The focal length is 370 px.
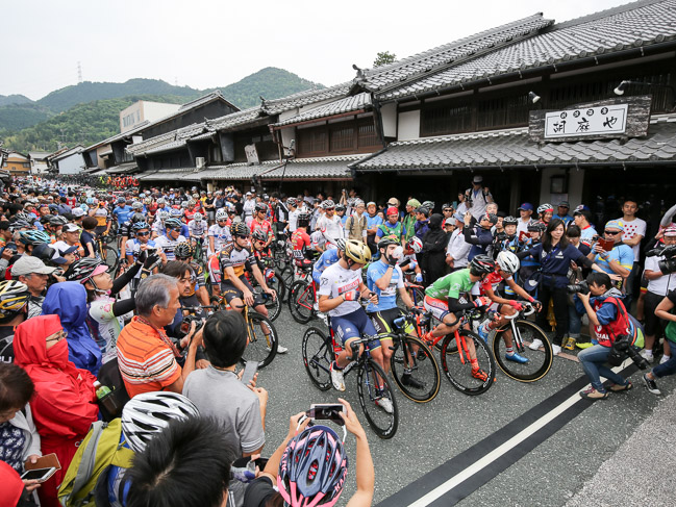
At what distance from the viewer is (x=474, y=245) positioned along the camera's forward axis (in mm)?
7984

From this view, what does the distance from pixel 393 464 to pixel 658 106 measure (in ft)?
30.3

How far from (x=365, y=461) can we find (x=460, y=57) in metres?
14.7

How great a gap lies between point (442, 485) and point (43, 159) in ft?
322

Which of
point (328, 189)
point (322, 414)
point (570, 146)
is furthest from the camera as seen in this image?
point (328, 189)

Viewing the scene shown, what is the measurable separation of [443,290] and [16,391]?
4.93 metres

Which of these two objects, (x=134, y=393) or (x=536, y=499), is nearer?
(x=134, y=393)

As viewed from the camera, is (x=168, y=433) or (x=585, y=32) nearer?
(x=168, y=433)

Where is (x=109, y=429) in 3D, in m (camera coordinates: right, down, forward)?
(-1.37, 1.05, 2.19)

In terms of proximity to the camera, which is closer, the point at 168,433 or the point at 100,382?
the point at 168,433

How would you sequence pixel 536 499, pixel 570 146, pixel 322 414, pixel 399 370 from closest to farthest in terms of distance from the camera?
1. pixel 322 414
2. pixel 536 499
3. pixel 399 370
4. pixel 570 146

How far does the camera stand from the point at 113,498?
6.62 feet

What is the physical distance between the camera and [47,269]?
4345 mm

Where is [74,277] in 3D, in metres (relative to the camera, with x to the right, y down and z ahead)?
(-2.86, 0.26, 3.97)

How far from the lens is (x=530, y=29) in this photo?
47.0 ft

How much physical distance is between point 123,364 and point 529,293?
6.96 meters

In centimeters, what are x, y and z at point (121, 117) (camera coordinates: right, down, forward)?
(-3846, -2424, 6499)

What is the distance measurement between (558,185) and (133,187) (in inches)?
1432

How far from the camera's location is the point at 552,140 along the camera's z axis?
8781 millimetres

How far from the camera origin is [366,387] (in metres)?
4.83

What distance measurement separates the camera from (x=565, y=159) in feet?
25.0

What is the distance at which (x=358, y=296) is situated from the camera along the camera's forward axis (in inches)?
199

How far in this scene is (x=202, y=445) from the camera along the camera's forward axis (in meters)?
1.49
